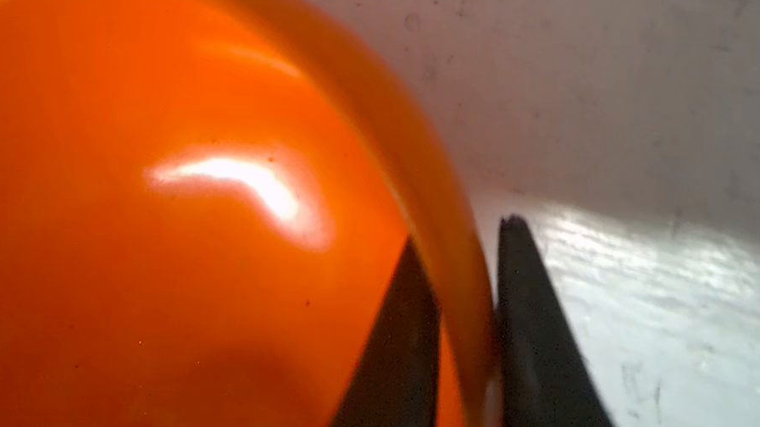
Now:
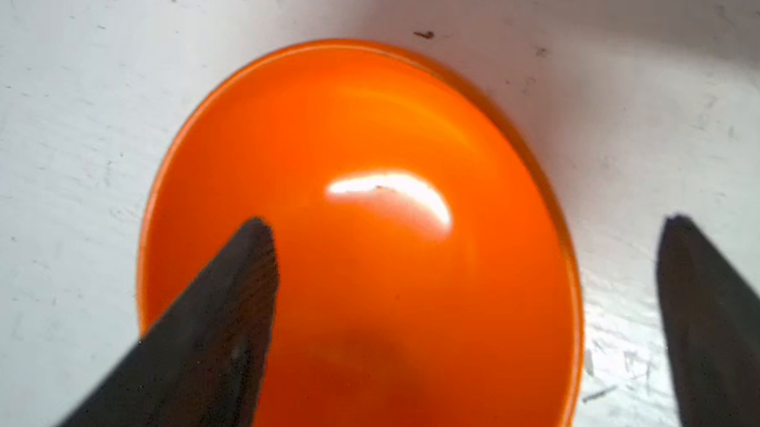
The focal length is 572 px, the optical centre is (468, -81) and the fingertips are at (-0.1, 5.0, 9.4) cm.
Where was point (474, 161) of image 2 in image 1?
[326, 120]
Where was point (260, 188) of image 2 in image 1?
[37, 186]
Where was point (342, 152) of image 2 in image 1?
[144, 123]
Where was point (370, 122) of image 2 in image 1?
[174, 75]
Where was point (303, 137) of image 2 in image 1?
[80, 105]
